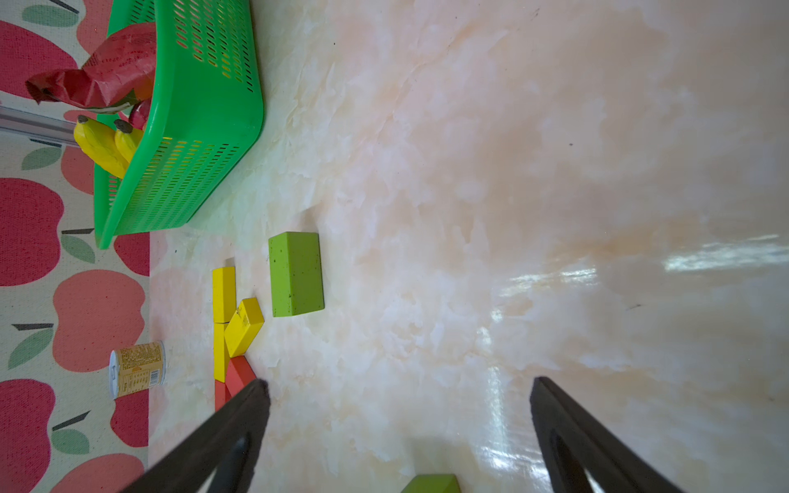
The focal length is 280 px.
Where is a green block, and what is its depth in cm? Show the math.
Position in the image: (294, 249)
Opposite edges: (270, 275), (321, 271)
Apparent size = √((321 − 270)² + (275 − 271)²) = 51 px
True size ≈ 4.0 cm
Depth = focal length × true size / apparent size = 280 × 4.0 / 51 = 22.0 cm
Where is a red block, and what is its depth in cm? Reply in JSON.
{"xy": [239, 377], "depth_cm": 28.9}
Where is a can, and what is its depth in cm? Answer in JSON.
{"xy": [138, 367], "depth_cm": 46.9}
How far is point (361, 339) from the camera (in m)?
0.204
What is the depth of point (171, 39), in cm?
21.7
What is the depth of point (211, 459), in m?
0.068
